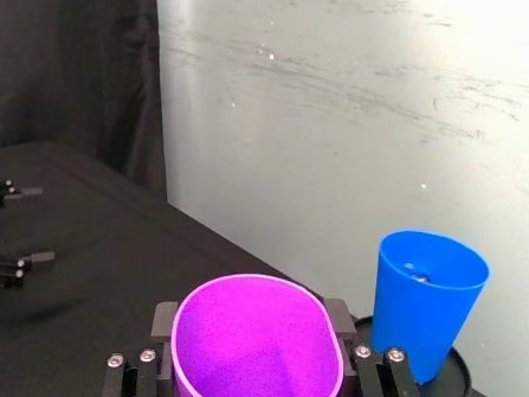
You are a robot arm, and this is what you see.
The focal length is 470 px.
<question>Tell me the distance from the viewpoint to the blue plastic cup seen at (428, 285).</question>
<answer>~0.259 metres</answer>
